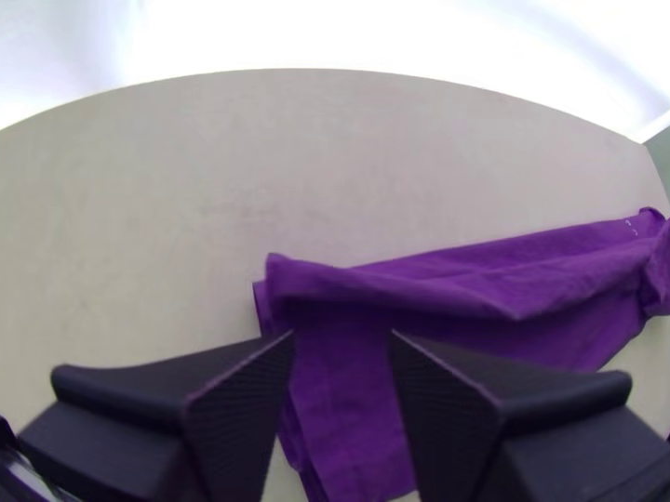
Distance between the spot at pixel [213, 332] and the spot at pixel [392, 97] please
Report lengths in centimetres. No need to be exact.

25 cm

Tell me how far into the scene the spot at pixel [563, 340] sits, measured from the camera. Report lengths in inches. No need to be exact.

9 in

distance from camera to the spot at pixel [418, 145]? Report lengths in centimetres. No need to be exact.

26 cm

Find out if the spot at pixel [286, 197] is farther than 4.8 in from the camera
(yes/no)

yes

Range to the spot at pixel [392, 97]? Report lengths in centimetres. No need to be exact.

28 cm

